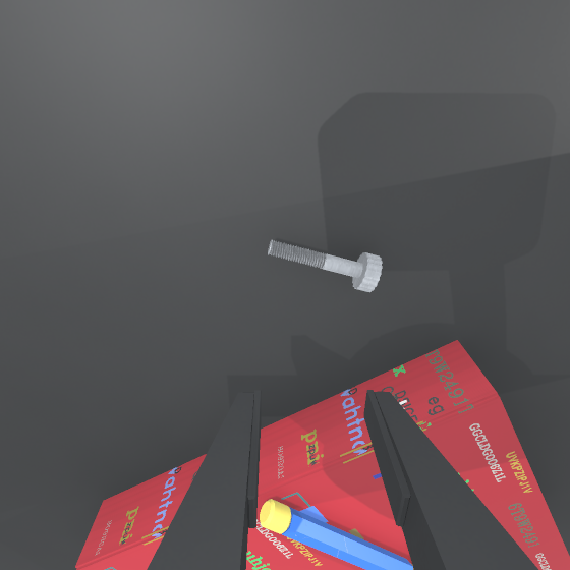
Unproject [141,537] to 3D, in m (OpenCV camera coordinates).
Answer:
(-0.055, 0.097, 0.144)

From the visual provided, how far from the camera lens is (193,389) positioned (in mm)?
147

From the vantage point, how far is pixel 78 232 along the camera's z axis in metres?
0.118

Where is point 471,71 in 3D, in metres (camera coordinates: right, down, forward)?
(0.050, -0.057, 0.100)

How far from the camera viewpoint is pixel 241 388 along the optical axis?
0.147 m

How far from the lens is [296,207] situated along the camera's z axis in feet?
0.379

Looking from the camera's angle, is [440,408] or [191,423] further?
[191,423]

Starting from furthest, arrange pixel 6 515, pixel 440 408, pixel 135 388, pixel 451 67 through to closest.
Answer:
pixel 6 515 → pixel 135 388 → pixel 440 408 → pixel 451 67

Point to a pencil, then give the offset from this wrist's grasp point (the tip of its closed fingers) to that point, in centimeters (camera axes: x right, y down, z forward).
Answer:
(328, 538), offset (0.8, 6.1, 4.0)

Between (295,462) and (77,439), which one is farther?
(77,439)

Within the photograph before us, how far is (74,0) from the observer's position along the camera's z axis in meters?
0.091

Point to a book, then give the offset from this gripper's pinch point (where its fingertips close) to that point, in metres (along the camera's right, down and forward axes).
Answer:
(345, 474), offset (0.014, 0.036, 0.035)

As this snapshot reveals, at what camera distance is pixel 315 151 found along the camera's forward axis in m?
0.108

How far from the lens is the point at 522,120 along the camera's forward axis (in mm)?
106

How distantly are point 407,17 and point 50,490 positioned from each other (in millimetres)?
225

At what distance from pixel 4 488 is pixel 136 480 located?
6.0 centimetres

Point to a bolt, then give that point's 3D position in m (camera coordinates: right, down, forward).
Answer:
[360, 270], at (0.024, -0.005, 0.117)

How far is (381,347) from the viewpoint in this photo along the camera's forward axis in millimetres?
140

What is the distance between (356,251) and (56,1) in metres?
0.103

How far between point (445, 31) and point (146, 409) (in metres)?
0.160
